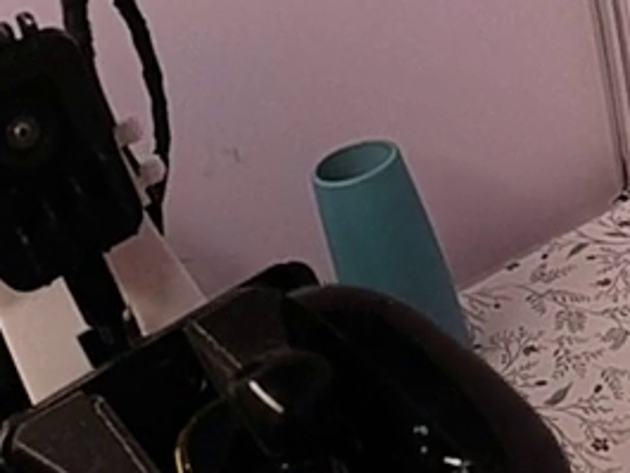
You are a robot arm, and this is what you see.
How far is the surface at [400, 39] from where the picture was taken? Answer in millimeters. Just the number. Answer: 771
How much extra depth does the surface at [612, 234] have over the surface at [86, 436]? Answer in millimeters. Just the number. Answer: 664
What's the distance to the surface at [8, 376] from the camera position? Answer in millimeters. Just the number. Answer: 248
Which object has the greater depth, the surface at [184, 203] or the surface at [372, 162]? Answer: surface at [184, 203]
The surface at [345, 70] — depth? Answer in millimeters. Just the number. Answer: 760
